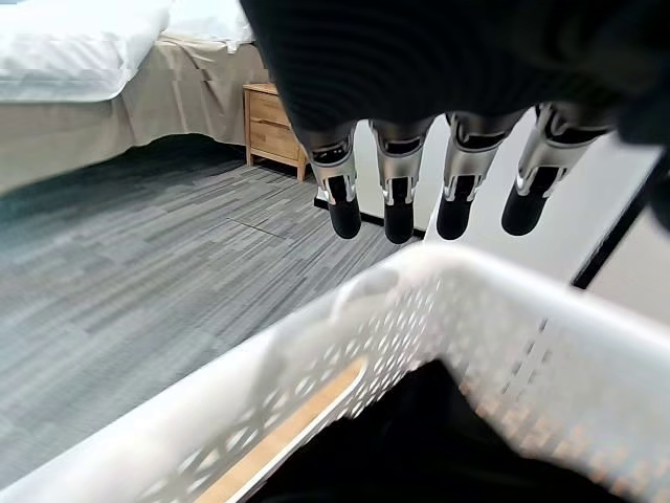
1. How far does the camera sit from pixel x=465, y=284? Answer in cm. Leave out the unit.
22.0
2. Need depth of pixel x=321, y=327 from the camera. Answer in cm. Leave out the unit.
17.1
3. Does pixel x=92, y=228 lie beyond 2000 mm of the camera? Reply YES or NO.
NO
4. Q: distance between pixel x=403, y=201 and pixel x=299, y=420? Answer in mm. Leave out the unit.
121
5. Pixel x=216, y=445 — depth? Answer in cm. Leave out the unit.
13.7
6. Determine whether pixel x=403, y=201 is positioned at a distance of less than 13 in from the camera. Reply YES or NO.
YES
